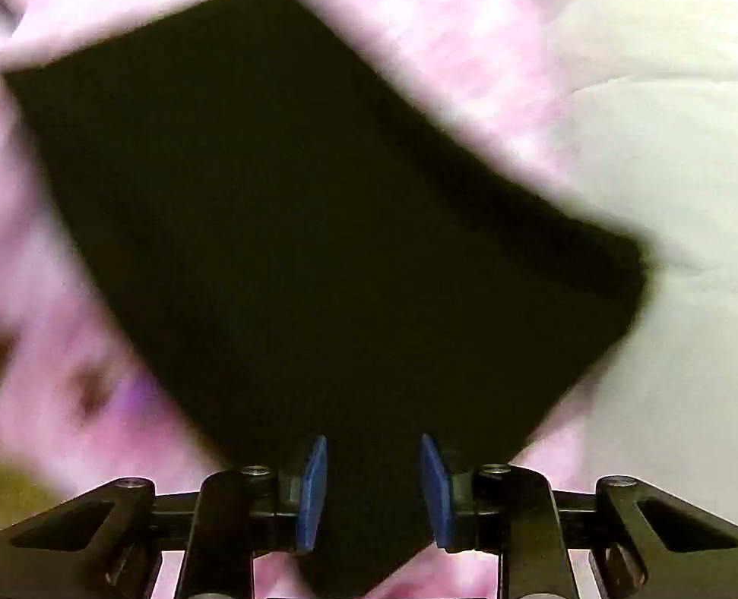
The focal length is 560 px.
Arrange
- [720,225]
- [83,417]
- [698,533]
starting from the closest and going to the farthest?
[698,533]
[83,417]
[720,225]

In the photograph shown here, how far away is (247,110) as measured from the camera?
297 mm

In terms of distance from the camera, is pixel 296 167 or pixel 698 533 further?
pixel 296 167

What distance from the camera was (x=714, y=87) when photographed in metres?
0.330

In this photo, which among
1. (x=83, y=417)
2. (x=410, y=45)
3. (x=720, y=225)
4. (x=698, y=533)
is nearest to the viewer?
(x=698, y=533)

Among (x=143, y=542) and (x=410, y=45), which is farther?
(x=410, y=45)

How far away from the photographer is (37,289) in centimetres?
22.3

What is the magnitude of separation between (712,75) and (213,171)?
13.92 inches

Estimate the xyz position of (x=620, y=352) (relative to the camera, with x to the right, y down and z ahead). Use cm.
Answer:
(15.1, 3.2, 31.2)

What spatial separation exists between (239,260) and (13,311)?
0.109 metres

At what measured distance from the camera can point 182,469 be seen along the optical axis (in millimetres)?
212

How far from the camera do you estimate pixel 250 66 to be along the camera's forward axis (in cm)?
31.5

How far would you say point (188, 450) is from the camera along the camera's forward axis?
217mm

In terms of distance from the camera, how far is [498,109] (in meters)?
0.451

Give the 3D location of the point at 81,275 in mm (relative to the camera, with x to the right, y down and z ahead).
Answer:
(-133, -11, 236)

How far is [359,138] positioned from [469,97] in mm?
177

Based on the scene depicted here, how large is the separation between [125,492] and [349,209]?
22.5 cm

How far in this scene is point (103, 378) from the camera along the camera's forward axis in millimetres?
218

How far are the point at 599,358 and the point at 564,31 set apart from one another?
1.316ft

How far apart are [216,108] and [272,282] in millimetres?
111

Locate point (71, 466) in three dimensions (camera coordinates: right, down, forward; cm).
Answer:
(-11.9, 6.7, 19.5)

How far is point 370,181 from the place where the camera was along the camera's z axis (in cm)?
30.3

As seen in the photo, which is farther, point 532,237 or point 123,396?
point 532,237
